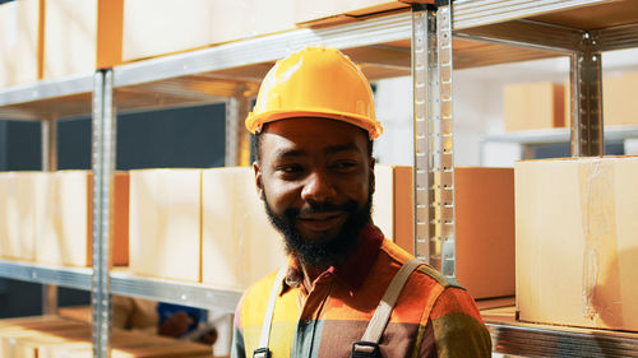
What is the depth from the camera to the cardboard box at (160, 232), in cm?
234.4
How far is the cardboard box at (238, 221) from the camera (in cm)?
212.3
